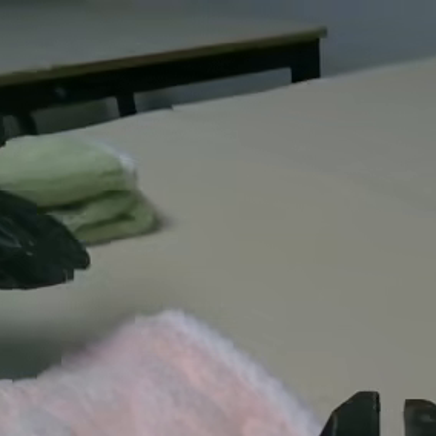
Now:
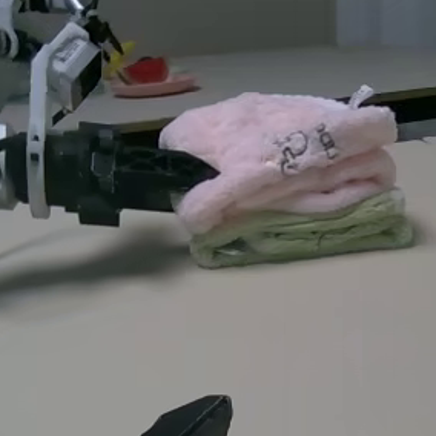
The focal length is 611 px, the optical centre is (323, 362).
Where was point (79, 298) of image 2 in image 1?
out of view
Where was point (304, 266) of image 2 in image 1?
hidden
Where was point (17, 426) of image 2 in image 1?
out of view
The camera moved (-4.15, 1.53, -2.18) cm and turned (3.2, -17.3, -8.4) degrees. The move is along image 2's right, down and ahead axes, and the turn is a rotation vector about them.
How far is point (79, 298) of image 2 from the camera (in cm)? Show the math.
In image 1: out of view, so can't triangulate
Estimated depth ≈ 44.5 cm
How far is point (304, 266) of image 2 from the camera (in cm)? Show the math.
In image 1: hidden, so can't triangulate
Estimated depth ≈ 47.7 cm
